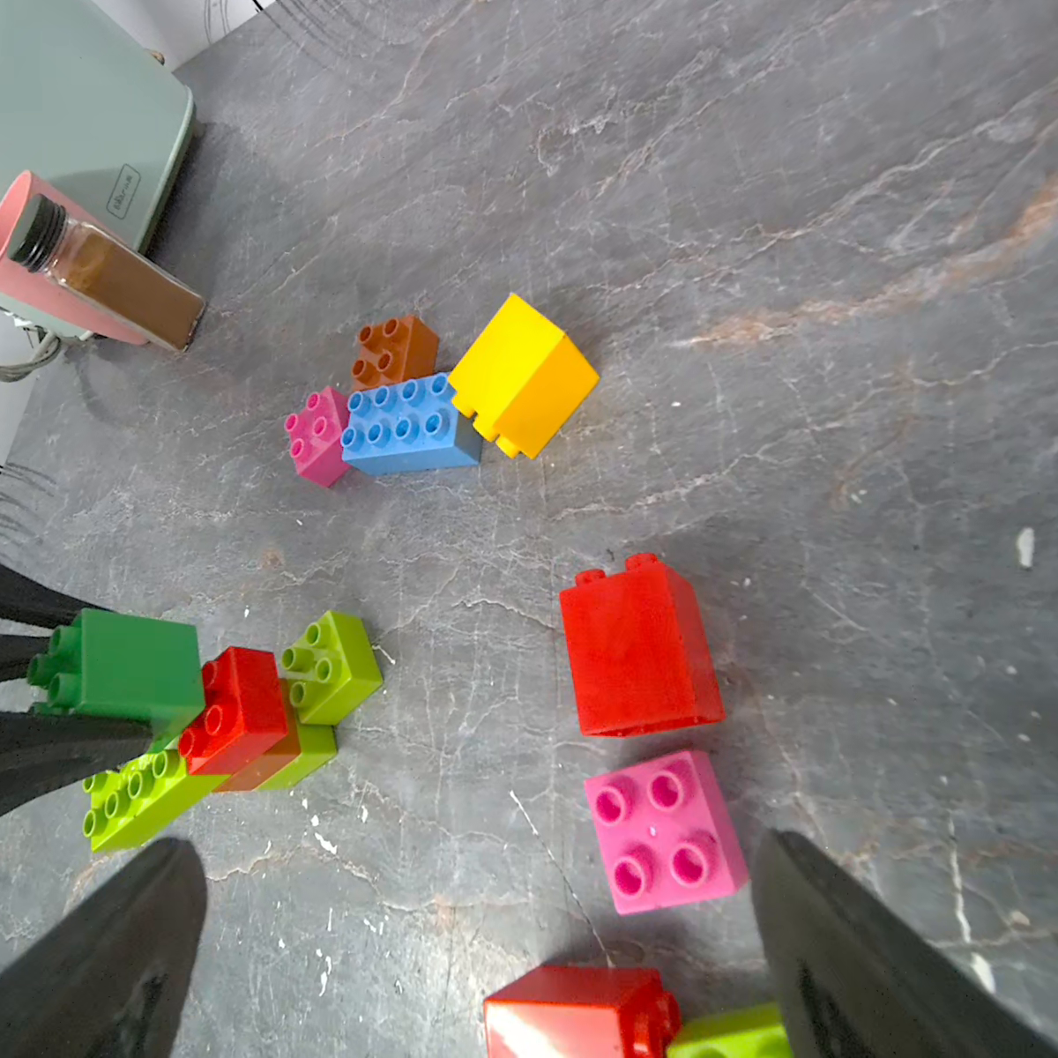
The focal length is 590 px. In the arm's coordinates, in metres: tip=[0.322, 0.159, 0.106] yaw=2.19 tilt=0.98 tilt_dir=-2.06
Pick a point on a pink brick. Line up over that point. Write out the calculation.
Pink brick: pixel (666, 828)
Spot straight below the gripper: (645, 832)
Offset right in the picture ≈ 0.006 m
Offset up in the picture ≈ 0.001 m
Picture right, in the arm's axes = (cos(yaw), sin(yaw)) = (cos(2.19), sin(2.19)) = (-0.580, 0.814)
Picture up, in the arm's axes = (-sin(yaw), cos(yaw)) = (-0.814, -0.580)
Move = offset right × picture right + offset up × picture up = 0.006 × (-0.580, 0.814) + 0.001 × (-0.814, -0.580) = (-0.004, 0.004) m
New position = tip + move = (0.322, 0.159) + (-0.004, 0.004) = (0.318, 0.163) m
Distance to move = √((-0.004)² + 0.004²) = 0.006 m
Lined up to begin with (within 0.02 m)? 0.006 < 0.02, so yes
